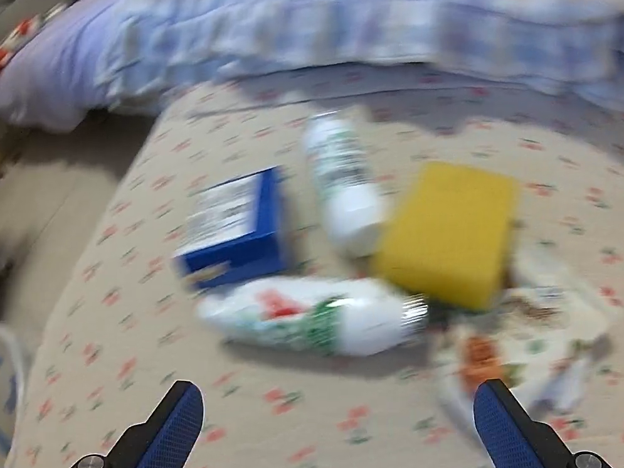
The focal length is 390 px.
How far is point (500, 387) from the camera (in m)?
0.10
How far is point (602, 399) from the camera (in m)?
0.16
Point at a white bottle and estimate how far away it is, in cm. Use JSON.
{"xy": [352, 204], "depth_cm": 20.8}
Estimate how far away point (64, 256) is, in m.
0.75
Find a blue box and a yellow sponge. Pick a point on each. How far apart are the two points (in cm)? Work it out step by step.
Blue box: pixel (234, 240), depth ≈ 18.8 cm
Yellow sponge: pixel (446, 240), depth ≈ 17.7 cm
Gap in the image plane ≈ 10.3 cm
Depth gap = 18.8 − 17.7 = 1.1 cm
Total distance = √(gap in the image plane² + depth gap²) = √(10.3² + 1.1²) = 10.4 cm
